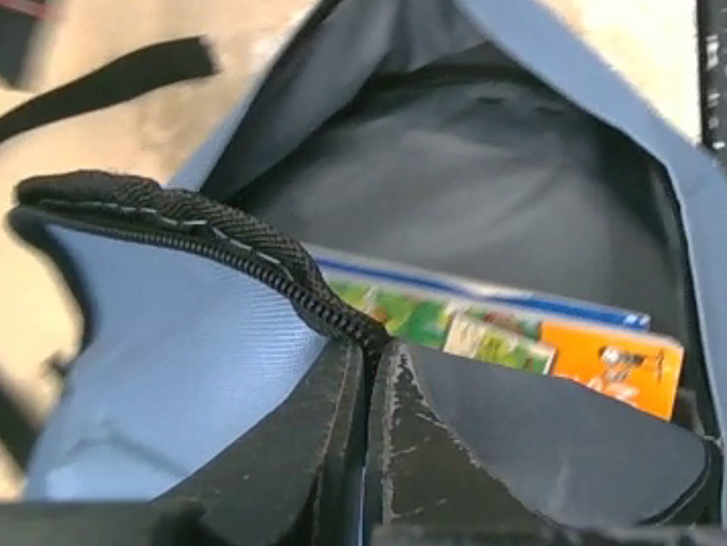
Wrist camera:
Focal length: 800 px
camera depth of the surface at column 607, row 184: 38.7 centimetres
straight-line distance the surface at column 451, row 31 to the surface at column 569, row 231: 11.5 centimetres
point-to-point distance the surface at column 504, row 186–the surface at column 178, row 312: 26.1 centimetres
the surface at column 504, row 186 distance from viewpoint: 40.0 centimetres
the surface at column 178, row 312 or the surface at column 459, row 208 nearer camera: the surface at column 178, row 312
